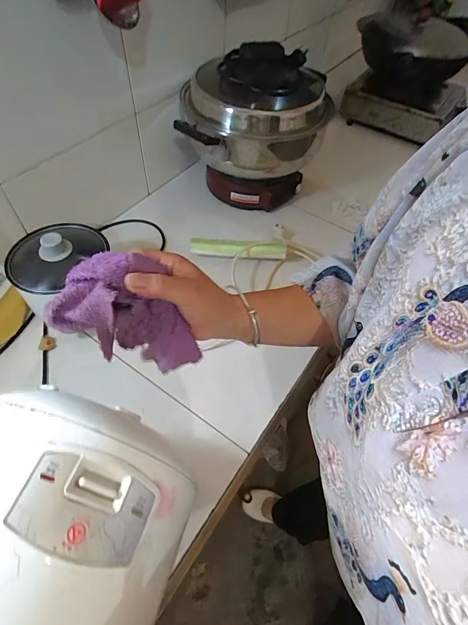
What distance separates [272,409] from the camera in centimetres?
61.5

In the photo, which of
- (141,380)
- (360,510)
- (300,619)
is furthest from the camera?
(300,619)

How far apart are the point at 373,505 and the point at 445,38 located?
121.6cm

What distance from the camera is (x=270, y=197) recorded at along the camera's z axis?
87.8cm

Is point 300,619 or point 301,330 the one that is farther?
point 300,619

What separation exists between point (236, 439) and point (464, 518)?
0.44 metres

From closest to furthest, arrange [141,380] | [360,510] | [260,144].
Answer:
[360,510], [141,380], [260,144]

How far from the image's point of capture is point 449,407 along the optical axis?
216 mm

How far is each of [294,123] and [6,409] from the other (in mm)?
710

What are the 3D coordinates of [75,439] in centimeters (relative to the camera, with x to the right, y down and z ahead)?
(-14.0, 11.3, 30.9)

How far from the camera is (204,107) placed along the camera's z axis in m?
0.73

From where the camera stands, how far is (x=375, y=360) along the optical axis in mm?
283

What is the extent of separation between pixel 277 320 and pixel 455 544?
232mm

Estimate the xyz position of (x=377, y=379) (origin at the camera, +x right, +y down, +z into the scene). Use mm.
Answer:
(108, 50, 263)

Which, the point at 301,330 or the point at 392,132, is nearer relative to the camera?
the point at 301,330

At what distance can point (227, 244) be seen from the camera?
78.9cm

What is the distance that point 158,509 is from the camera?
32.7 cm

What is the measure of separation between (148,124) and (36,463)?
0.77 metres

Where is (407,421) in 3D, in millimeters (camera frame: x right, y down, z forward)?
(119, 75, 239)

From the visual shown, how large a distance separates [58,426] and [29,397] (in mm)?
53

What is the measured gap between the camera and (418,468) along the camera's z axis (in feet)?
0.71

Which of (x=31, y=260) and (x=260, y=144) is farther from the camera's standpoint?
(x=260, y=144)

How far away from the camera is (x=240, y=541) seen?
1.14m
